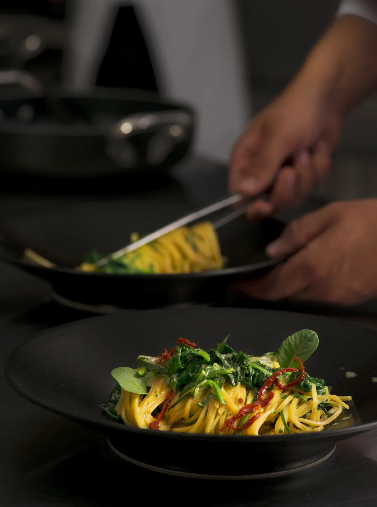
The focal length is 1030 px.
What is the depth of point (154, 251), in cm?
98.7
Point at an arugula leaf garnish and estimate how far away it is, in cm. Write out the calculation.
Pixel: (297, 347)
Opposite edges: (279, 363), (315, 332)
Apparent span = sqrt((315 - 279)^2 + (363 - 332)^2) = 48 px
True span ≈ 3.1 cm
Distance = focal length * true span / apparent span = 1030 * 3.1 / 48 = 66.5 cm
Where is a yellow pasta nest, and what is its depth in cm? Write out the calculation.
Pixel: (235, 401)
Opposite edges: (115, 409), (348, 407)
Apparent span = sqrt((348 - 115)^2 + (409 - 407)^2) = 233 px
True span ≈ 14.9 cm
Distance = focal length * true span / apparent span = 1030 * 14.9 / 233 = 65.9 cm
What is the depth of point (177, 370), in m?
0.67
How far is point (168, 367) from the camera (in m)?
0.67
